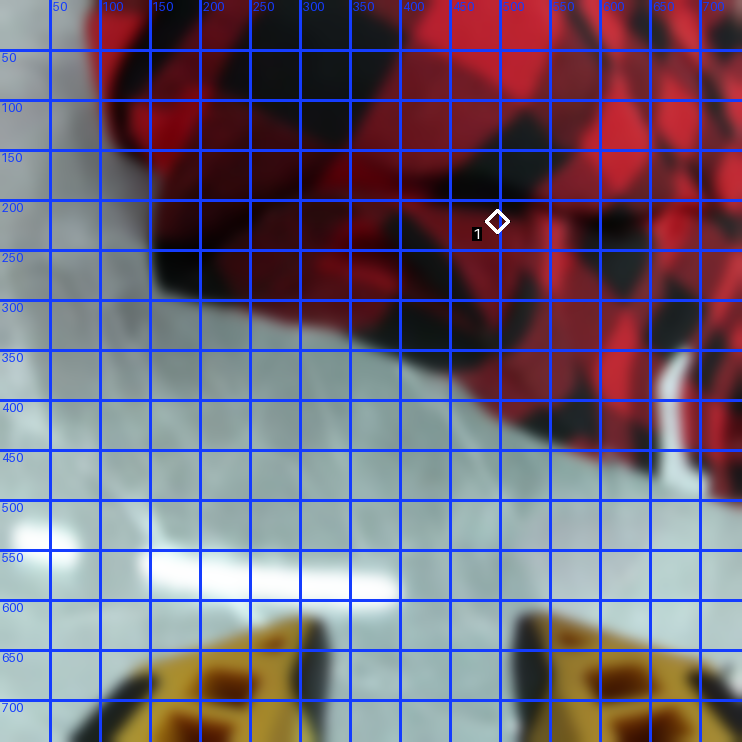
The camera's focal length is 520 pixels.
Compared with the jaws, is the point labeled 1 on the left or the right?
right

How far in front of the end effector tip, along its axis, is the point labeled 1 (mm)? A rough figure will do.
81 mm

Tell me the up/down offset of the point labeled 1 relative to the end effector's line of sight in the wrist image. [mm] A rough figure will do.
61 mm up

